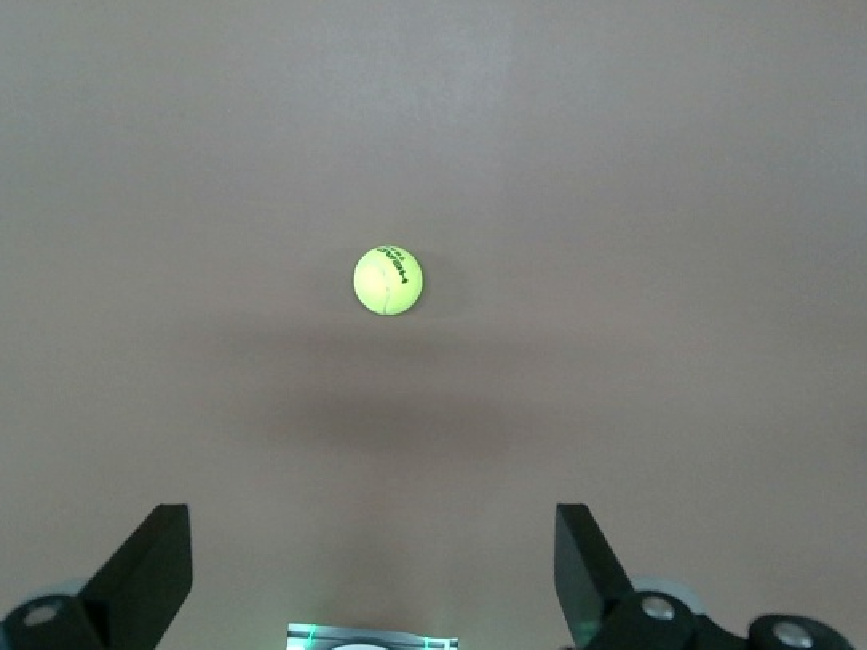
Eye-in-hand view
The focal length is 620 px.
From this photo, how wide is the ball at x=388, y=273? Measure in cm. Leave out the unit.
6.5

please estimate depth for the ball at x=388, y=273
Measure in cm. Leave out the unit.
57.6

